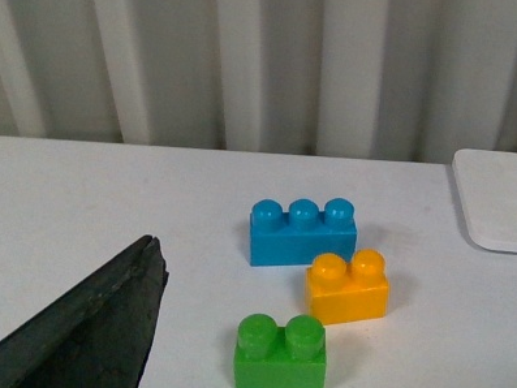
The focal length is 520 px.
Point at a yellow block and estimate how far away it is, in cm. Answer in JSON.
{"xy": [344, 293], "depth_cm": 41.4}
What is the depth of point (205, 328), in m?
0.42
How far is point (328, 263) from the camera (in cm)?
41.1
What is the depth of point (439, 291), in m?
0.47
